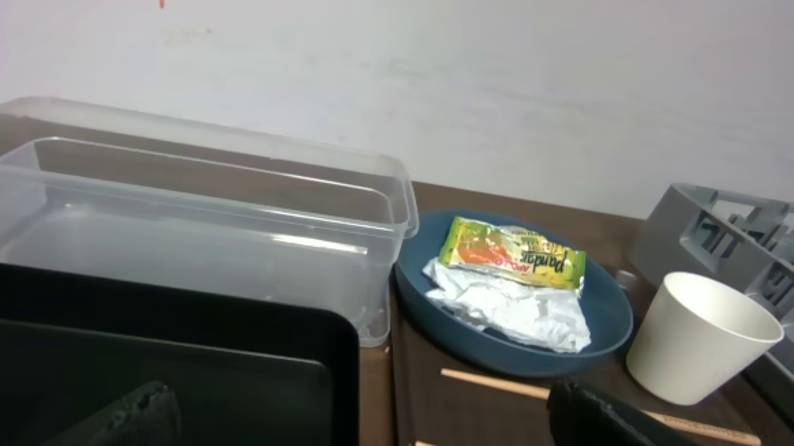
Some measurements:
**Should the camera swing left or right to bring the cup toward the centre of the view?**
Right

**If this photo were cut into a left photo and a right photo, which one, right or left, would the cup mostly fit into?**
Right

**If the black tray at <47, 341> were pushed sideways toward the image's middle, would it go right or left?**
Right

**Towing the yellow snack wrapper and the cup away from the lens together, is the yellow snack wrapper the trailing one?**
No

**Panning which way, right or left, would be sensible if you want the white tissue centred in the shot?**
Right

